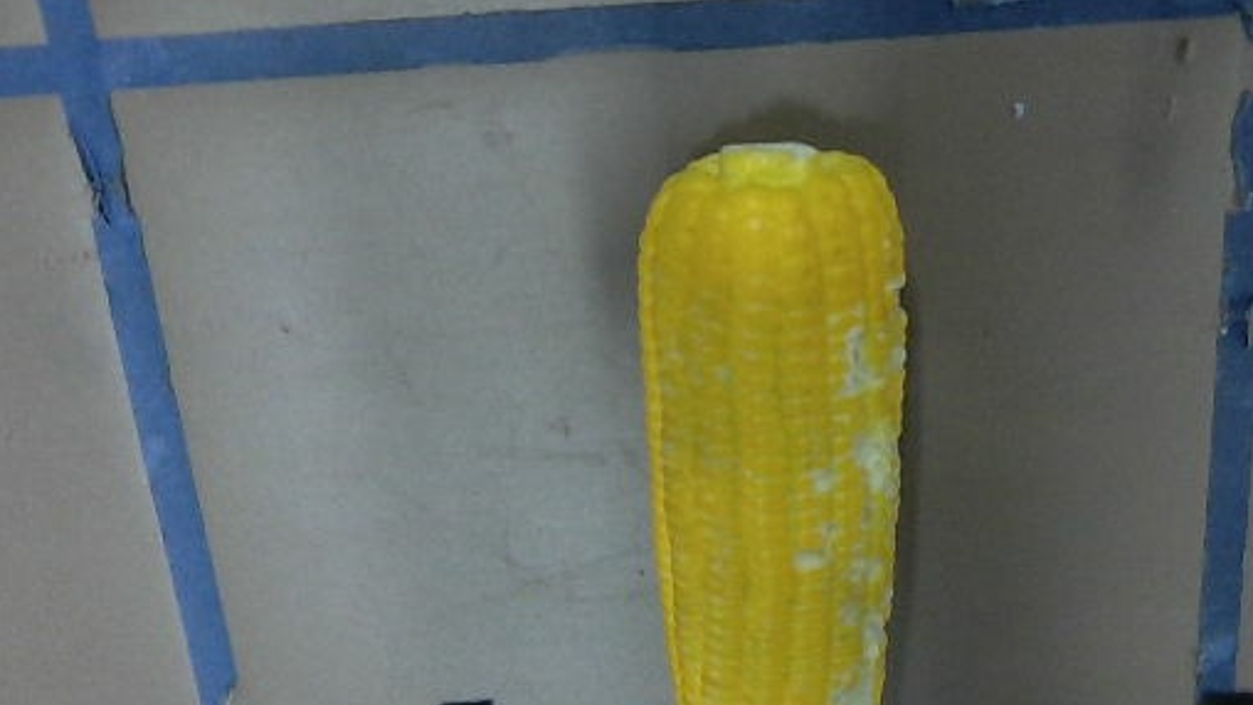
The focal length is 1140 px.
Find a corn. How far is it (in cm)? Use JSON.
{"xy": [773, 321], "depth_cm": 20.0}
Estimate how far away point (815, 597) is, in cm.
21.8
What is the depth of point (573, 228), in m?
0.24
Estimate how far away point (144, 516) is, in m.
0.26
